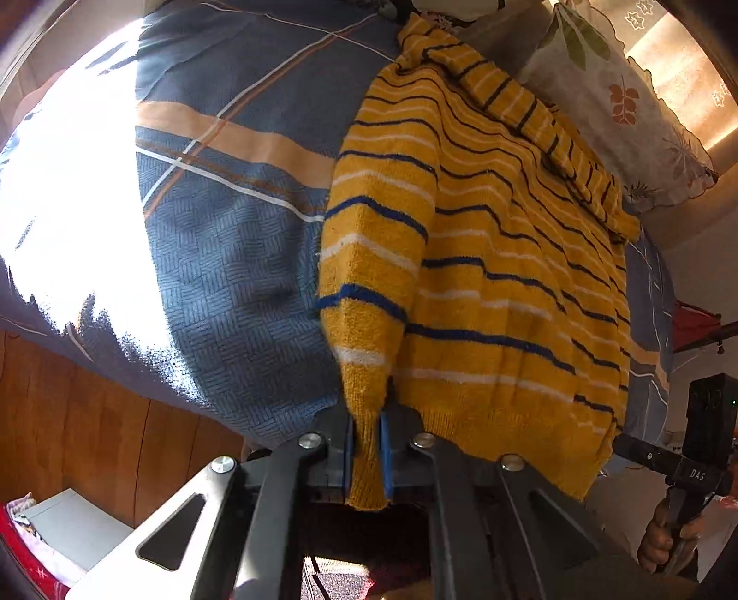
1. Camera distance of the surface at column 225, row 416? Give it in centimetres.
approximately 10.5 centimetres
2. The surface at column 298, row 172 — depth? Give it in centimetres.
approximately 14.6 centimetres
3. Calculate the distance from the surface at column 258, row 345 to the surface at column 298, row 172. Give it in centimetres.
approximately 10.0 centimetres
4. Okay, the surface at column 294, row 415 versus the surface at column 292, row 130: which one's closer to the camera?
the surface at column 294, row 415
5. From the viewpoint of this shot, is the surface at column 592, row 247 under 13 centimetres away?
no
